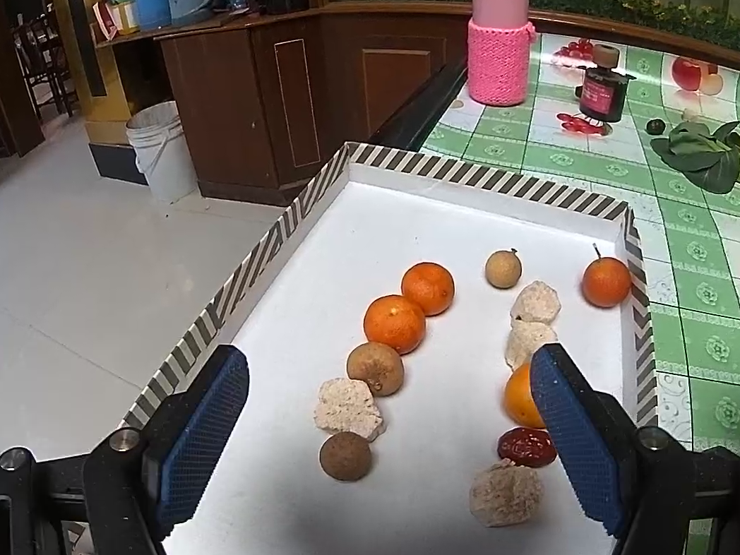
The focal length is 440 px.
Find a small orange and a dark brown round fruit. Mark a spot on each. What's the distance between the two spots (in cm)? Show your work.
Small orange: pixel (395, 320), depth: about 21.8 cm
Dark brown round fruit: pixel (344, 457), depth: about 16.9 cm
Difference in the image plane: about 5.7 cm
Depth difference = 21.8 - 16.9 = 4.9 cm
Straight-line distance = sqrt(difference in the image plane^2 + depth difference^2) = sqrt(5.7^2 + 4.9^2) = 7.5 cm
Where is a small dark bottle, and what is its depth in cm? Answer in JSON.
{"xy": [604, 87], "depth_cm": 46.0}
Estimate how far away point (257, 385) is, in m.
0.21
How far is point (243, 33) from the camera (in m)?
1.26
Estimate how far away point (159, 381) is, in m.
0.17
